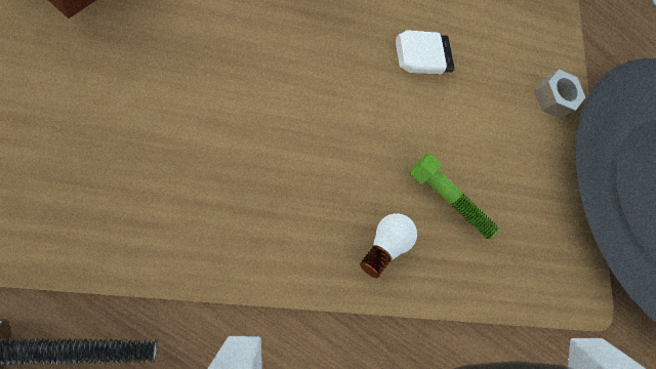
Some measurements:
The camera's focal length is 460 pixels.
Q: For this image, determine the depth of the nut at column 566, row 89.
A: 12.2 in
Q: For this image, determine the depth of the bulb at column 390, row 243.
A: 9.0 in
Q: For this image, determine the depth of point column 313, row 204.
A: 9.5 in
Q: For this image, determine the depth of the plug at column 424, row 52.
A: 11.0 in
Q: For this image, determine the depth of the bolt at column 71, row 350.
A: 7.1 in
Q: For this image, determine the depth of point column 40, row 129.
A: 8.3 in
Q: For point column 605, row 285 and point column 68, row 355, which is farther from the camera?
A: point column 605, row 285
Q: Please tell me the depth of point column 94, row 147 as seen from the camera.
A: 8.5 in
